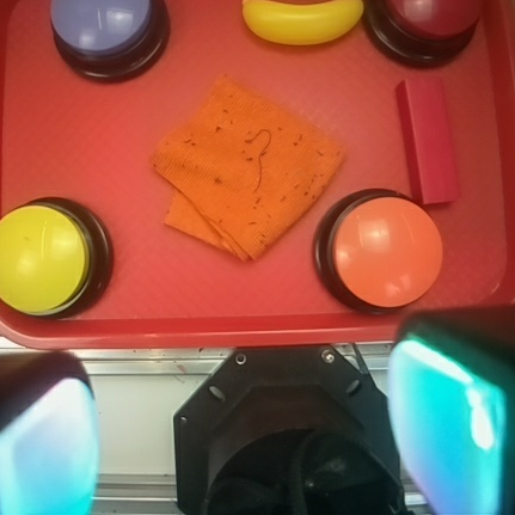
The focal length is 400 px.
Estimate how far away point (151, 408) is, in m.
0.303
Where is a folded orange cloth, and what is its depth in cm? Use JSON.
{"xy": [246, 166], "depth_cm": 29.1}
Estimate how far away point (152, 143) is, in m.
0.304
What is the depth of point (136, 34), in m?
0.285
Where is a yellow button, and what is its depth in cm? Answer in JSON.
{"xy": [37, 258], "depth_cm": 25.6}
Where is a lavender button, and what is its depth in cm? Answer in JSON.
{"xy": [100, 10], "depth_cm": 28.1}
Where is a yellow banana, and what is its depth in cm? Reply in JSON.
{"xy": [302, 20], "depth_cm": 28.7}
